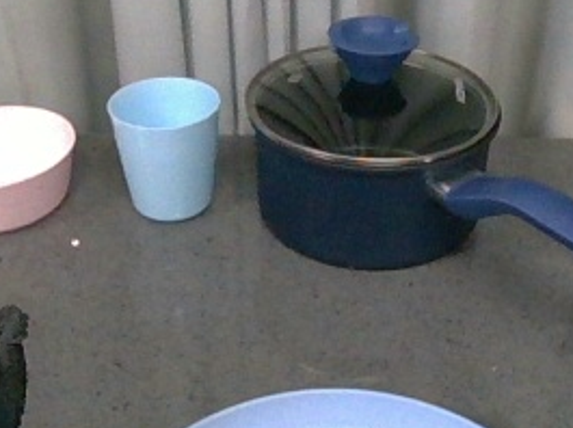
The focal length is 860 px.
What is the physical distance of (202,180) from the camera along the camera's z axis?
0.601 m

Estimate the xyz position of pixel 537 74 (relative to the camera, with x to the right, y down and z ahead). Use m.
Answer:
(0.212, -0.118, 0.716)

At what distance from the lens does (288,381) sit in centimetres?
48.3

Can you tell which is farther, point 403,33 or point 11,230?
point 11,230

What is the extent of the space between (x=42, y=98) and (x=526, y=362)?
43.0 cm

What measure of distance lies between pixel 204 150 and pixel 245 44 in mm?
114

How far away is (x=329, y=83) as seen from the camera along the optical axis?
590 mm

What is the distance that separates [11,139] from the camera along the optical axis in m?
0.664

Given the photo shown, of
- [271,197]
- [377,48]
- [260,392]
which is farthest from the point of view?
[271,197]

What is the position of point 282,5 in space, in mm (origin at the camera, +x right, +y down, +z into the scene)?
(-3, -156, 636)

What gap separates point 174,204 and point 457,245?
195 millimetres

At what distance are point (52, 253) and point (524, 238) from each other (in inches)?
12.60

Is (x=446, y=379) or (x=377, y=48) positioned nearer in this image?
(x=446, y=379)

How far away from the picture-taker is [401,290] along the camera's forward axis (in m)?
0.546

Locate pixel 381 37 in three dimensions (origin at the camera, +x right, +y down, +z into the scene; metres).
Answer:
(0.061, -0.113, 0.546)

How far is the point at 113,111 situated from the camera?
1.940 feet

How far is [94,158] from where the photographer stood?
68.6 centimetres

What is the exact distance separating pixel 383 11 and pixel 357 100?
0.135m

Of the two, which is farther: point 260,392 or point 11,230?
point 11,230

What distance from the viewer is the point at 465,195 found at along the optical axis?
1.624 feet

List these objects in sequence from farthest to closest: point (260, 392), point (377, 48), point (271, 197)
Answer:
point (271, 197), point (377, 48), point (260, 392)

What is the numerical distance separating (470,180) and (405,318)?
92 mm

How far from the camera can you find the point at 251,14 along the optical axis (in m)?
0.639
